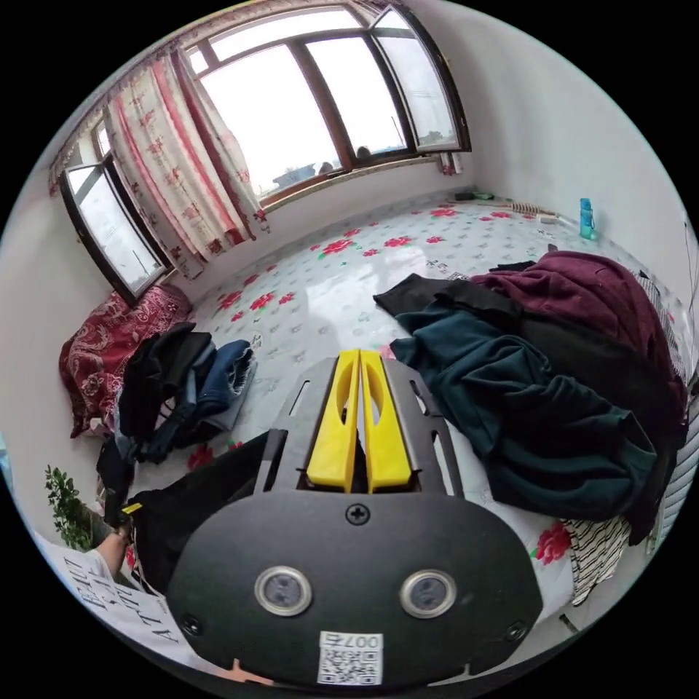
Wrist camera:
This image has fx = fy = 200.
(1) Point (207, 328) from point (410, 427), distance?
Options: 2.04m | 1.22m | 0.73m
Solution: 1.22m
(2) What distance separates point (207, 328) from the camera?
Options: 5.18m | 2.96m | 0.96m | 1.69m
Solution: 0.96m
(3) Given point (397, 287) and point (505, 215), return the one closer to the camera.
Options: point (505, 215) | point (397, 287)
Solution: point (397, 287)
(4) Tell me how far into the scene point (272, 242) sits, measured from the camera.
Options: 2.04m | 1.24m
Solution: 1.24m
